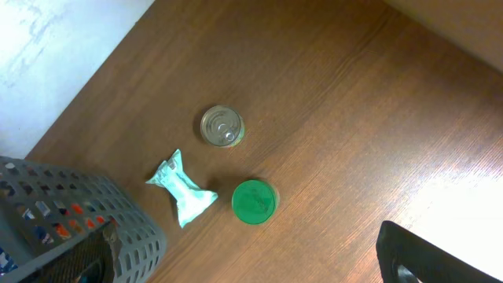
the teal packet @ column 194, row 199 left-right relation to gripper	Left.
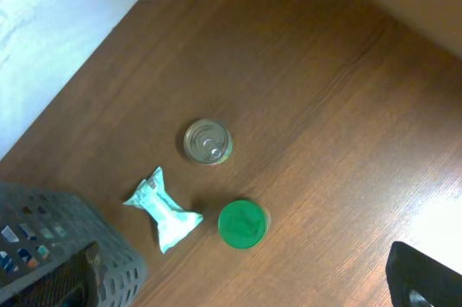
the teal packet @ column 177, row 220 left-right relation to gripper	Left.
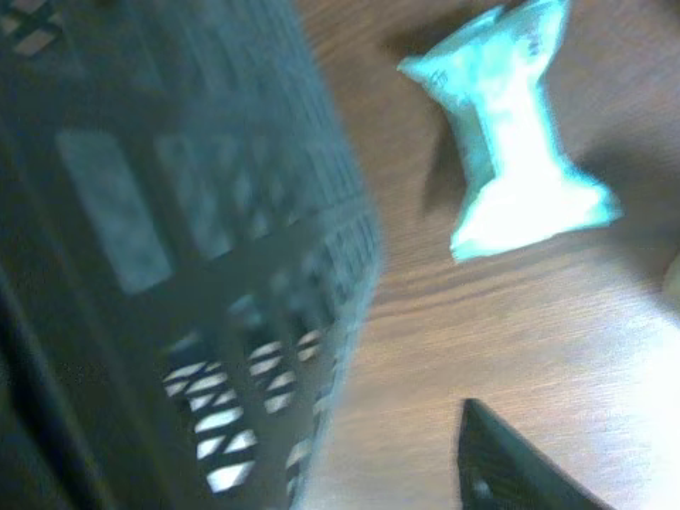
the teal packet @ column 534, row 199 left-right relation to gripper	Right.
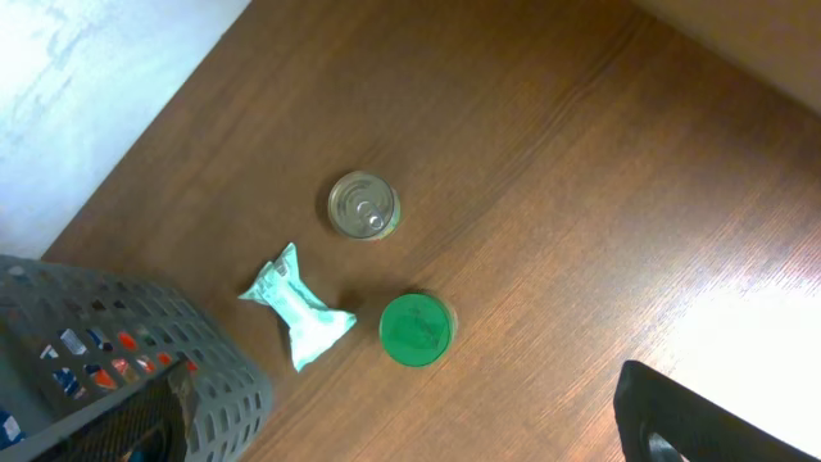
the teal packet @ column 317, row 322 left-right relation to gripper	Left.
